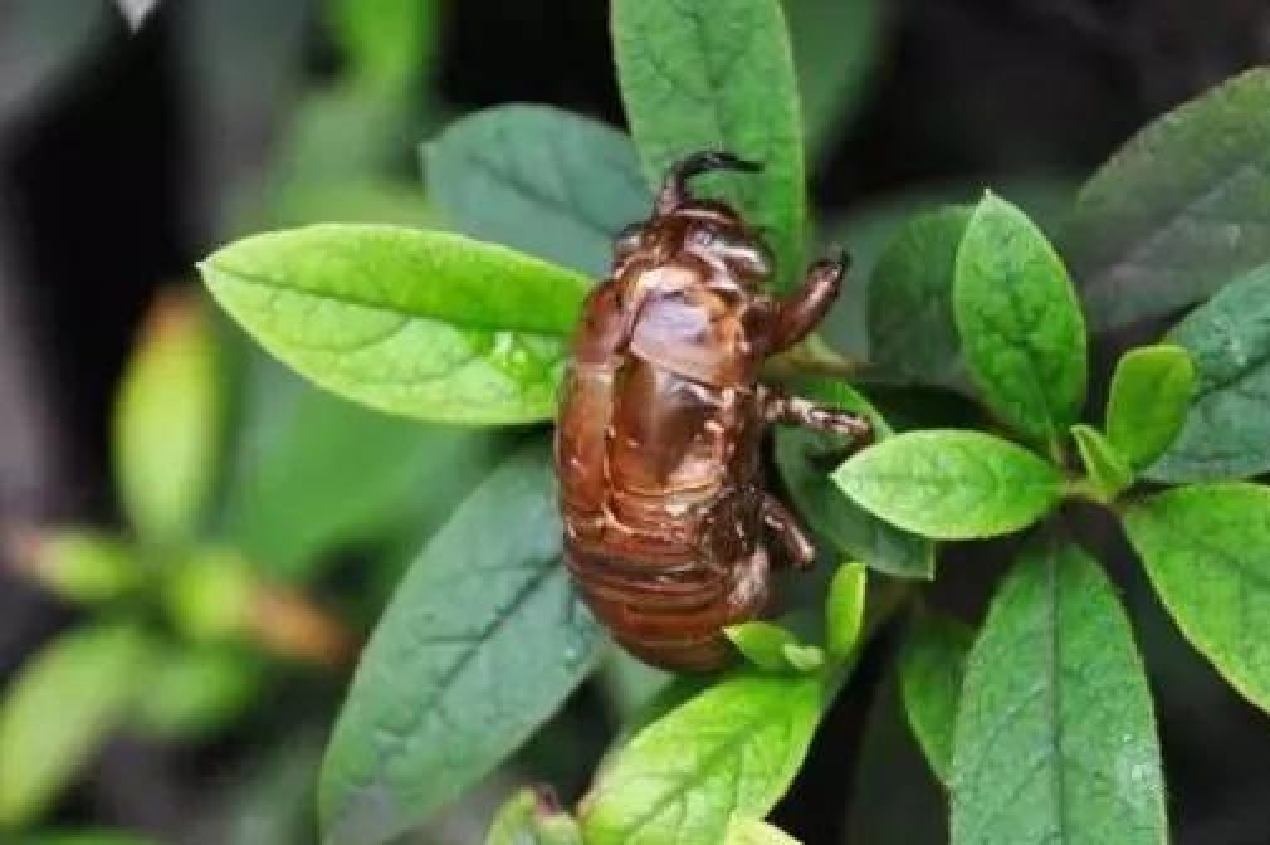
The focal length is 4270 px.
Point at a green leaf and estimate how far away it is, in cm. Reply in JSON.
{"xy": [461, 660], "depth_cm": 27.4}
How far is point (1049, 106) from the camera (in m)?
0.364
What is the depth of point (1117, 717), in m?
0.251
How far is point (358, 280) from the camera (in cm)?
26.4
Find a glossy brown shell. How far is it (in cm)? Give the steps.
Location: (682, 428)
Edges: (662, 665), (707, 152)
Size in the image = √((707 - 662)² + (665 - 152)²) = 515 px
Real size ≈ 3.1 cm
Depth = focal length × real size / size in the image = 4270 × 3.1 / 515 = 25.7 cm
